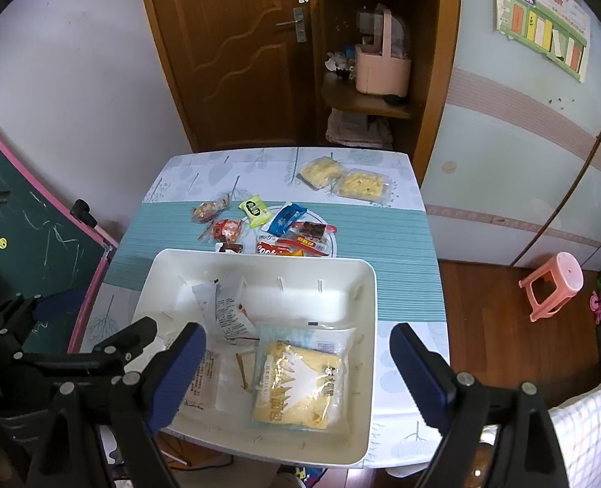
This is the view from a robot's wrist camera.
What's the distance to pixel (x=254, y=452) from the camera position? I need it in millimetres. 190 mm.
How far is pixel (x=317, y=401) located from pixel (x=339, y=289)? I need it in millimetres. 169 mm.
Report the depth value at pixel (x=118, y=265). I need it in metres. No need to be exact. 0.45 m.
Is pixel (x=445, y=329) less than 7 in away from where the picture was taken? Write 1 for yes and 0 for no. 0
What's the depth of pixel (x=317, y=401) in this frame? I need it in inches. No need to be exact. 10 in.
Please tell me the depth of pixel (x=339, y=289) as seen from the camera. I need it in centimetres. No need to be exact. 37 cm.
